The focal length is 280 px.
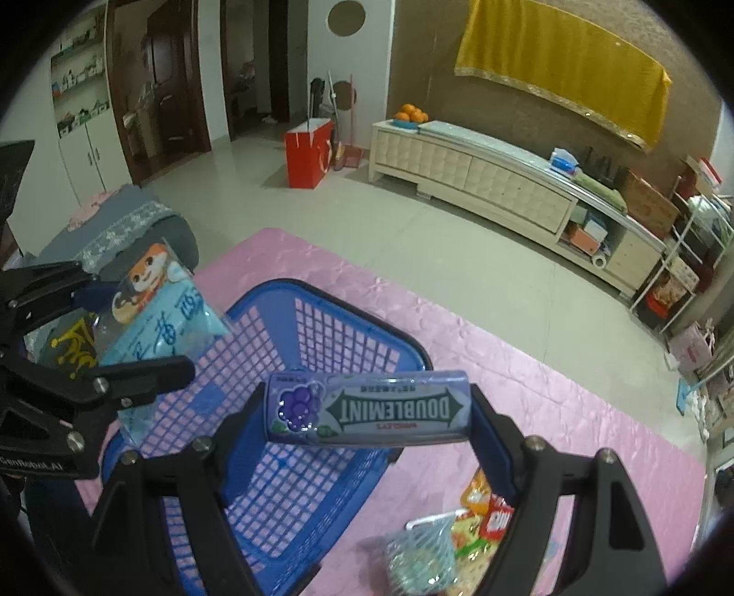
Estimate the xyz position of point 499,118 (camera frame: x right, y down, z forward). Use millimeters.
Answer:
(652, -952, 1037)

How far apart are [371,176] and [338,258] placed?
3.732 feet

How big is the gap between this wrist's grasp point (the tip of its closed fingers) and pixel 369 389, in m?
0.03

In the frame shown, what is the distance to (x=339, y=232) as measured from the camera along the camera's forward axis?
3.535 ft

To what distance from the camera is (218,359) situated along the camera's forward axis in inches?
7.90

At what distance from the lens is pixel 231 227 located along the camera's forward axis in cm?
109.9

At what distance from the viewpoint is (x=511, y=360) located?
1.000 feet

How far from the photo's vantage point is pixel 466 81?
3.225ft

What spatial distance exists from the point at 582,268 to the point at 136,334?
151.0cm

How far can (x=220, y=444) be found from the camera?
69 millimetres

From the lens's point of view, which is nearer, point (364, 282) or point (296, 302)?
point (296, 302)

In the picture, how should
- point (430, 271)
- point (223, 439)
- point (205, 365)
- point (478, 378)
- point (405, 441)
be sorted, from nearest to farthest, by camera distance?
point (223, 439)
point (405, 441)
point (205, 365)
point (478, 378)
point (430, 271)

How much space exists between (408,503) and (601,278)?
4.651 ft

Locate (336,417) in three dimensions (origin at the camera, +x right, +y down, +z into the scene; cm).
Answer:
(-1.1, 3.7, 9.4)

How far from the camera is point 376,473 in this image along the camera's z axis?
0.445 feet

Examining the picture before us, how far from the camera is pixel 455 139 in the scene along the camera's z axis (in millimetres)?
988

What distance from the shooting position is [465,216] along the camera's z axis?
1200 mm

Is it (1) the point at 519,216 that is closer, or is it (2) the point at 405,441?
(2) the point at 405,441

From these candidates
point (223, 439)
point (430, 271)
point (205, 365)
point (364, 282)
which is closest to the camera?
point (223, 439)

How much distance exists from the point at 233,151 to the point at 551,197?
211.0 cm

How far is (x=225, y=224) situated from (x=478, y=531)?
1.33 m

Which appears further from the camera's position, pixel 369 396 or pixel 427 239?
pixel 427 239

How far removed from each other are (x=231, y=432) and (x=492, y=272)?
41.52 inches

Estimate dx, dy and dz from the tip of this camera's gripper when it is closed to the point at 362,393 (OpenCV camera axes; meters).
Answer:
(-0.003, -0.007, -0.032)

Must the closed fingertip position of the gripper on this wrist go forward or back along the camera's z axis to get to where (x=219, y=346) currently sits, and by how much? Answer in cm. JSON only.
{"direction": "forward", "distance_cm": 7.0}

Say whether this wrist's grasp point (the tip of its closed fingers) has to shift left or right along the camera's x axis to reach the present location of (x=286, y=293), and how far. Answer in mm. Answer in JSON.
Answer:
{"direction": "left", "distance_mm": 66}

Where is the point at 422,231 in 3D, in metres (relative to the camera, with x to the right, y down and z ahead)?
(0.225, -0.328, 1.104)
